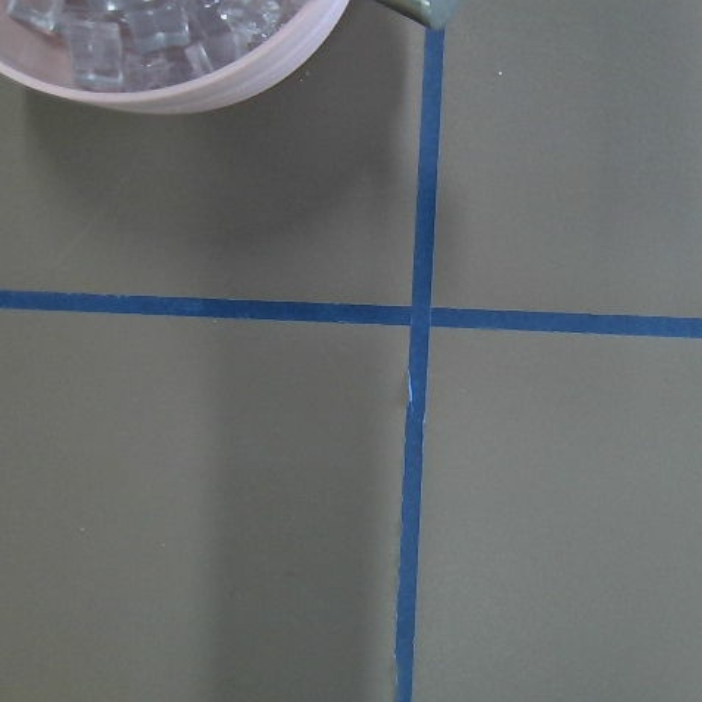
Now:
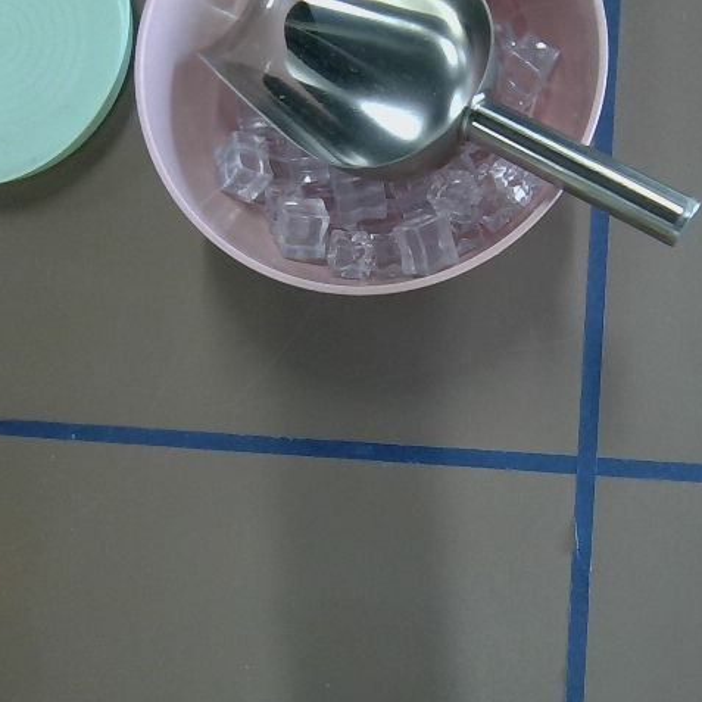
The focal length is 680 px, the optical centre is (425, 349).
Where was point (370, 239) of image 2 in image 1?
[169, 66]
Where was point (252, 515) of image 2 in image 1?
[82, 376]
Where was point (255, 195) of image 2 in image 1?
[53, 24]
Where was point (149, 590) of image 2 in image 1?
out of view
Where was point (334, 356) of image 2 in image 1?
[161, 209]
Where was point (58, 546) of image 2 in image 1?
out of view
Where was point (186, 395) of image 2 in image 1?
[10, 253]
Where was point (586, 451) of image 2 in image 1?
[420, 301]
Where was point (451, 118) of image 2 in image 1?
out of view
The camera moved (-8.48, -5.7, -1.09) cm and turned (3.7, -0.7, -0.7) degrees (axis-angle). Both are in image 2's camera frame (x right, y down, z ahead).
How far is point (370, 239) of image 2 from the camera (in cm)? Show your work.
In image 1: (169, 66)
Lens distortion: small
Corrected for the turn = (169, 66) rotated by (-3.7, 0.7, 0.7) degrees = (188, 114)
Parallax in x = 188 - 370 = -182 px
Pixels from centre = 188 - 425 = -237 px
Depth = (focal length × move right - pixels from centre × move ahead) / parallax = (680 × (-8.48) - (-237) × (-1.09)) / (-182) = (-5766.4 - 258.33) / (-182) = -6024.73 / (-182) = 33.1 cm
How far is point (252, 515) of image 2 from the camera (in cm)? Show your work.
In image 1: (82, 376)
Lens distortion: small
Corrected for the turn = (82, 376) rotated by (-3.7, 0.7, 0.7) degrees = (90, 416)
Parallax in x = 90 - 252 = -162 px
Pixels from centre = 90 - 425 = -335 px
Depth = (focal length × move right - pixels from centre × move ahead) / parallax = (680 × (-8.48) - (-335) × (-1.09)) / (-162) = (-5766.4 - 365.15) / (-162) = -6131.55 / (-162) = 37.8 cm
